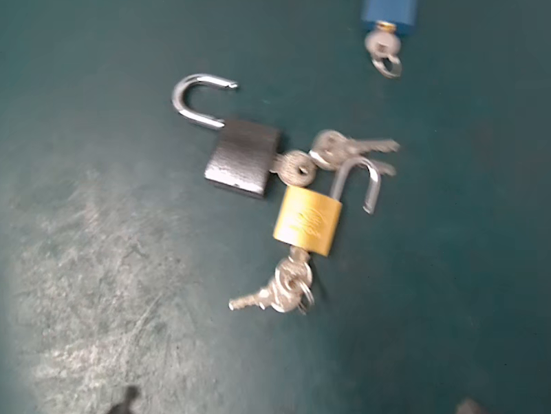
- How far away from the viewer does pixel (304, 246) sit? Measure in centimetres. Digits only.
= 20.7
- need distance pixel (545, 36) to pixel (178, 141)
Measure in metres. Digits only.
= 0.194
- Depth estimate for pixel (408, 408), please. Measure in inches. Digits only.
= 7.9
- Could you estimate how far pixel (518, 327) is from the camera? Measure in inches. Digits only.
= 8.0
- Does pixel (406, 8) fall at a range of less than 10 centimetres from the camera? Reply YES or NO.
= NO
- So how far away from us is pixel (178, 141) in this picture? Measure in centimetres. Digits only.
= 23.1
